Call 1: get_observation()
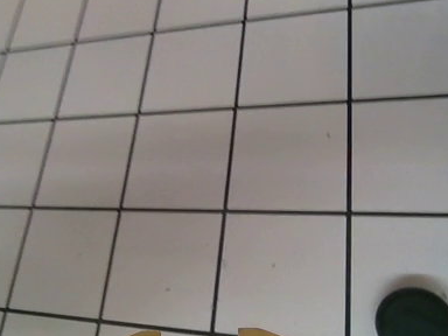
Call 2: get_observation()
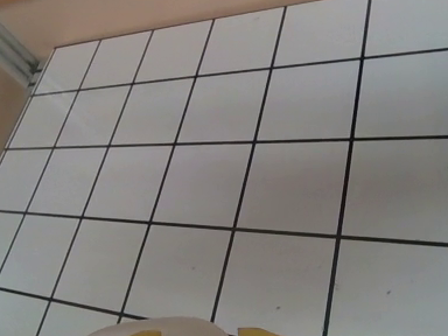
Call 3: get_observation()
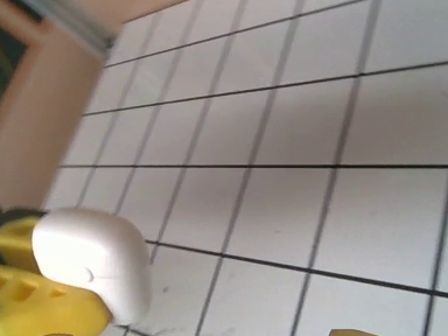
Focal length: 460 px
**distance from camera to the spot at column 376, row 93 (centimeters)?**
It's 44.4 cm away.

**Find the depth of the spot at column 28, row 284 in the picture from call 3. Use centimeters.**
I'd say 16.3 cm.

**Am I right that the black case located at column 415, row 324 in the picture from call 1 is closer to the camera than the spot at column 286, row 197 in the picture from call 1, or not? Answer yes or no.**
Yes

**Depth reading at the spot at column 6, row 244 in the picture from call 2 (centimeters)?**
About 56.7 cm from the camera.

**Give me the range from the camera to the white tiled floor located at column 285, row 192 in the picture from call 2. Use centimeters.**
I'd say 44.8 cm.

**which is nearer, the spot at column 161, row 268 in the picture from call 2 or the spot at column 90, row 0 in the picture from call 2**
The spot at column 161, row 268 in the picture from call 2, it seems.

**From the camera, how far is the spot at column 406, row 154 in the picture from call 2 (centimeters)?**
Approximately 42.0 cm.

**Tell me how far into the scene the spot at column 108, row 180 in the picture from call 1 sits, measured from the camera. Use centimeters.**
Around 43.5 cm.

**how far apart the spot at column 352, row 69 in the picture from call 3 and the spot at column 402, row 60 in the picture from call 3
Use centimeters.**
Best guess: 4.8 cm.

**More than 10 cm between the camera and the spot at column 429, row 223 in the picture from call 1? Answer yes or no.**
Yes

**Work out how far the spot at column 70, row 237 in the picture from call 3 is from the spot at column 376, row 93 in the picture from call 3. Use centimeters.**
The distance is about 36.2 cm.

